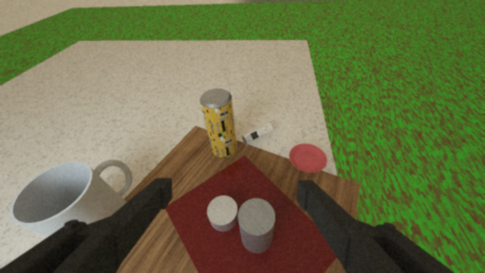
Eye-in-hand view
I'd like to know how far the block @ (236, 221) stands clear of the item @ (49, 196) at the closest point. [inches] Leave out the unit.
2.6
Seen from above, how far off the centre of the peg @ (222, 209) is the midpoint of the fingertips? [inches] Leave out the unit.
2.0
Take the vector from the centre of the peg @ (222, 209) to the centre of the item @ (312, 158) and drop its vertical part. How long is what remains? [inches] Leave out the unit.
7.6
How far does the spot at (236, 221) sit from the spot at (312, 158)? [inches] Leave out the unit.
7.7
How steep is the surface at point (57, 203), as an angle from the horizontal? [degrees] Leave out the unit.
90
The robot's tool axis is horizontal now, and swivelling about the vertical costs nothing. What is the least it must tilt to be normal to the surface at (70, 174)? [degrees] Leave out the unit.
0
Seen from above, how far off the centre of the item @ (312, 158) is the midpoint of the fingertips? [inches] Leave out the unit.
7.9
